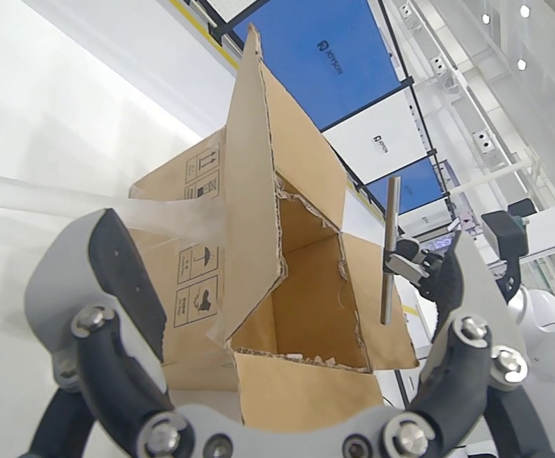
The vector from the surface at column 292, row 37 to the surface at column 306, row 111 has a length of seventy-five centimetres.
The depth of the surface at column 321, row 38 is two hundred forty-six centimetres.
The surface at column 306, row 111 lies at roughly three hundred nine centimetres from the camera.
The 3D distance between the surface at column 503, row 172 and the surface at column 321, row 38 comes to five hundred eighty-eight centimetres.
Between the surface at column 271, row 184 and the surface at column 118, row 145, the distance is thirty-three centimetres.
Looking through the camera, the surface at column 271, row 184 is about eighteen centimetres away.
